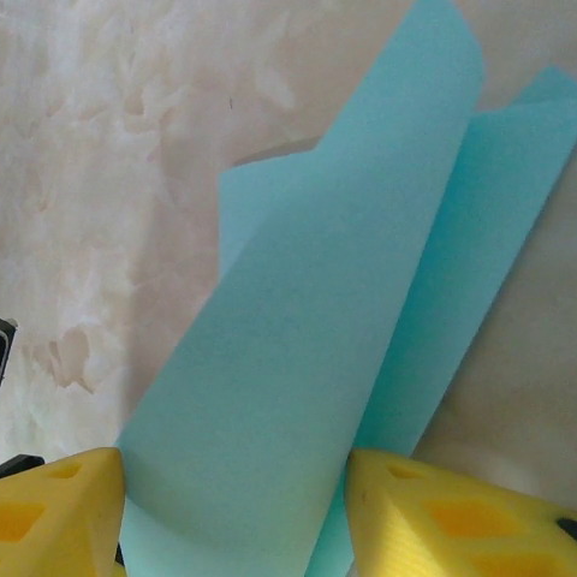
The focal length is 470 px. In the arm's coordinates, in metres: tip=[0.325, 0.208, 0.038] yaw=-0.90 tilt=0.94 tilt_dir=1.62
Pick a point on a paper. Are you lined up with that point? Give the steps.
Paper: pixel (236, 444)
Spot straight below the gripper: (235, 472)
Gap right in the picture ≈ 0.004 m
Gap up in the picture ≈ 0.007 m
Picture right, in the arm's axes = (cos(yaw), sin(yaw)) = (cos(-0.90), sin(-0.90)) = (0.622, -0.783)
Picture up, in the arm's axes = (-sin(yaw), cos(yaw)) = (0.783, 0.622)
Move = gap right × picture right + gap up × picture up = 0.004 × (0.622, -0.783) + 0.007 × (0.783, 0.622) = (0.008, 0.001) m
New position = tip + move = (0.325, 0.208) + (0.008, 0.001) = (0.333, 0.209) m
Distance to move = √(0.008² + 0.001²) = 0.008 m
Lined up (within 0.02 m)? 0.008 < 0.02, so yes
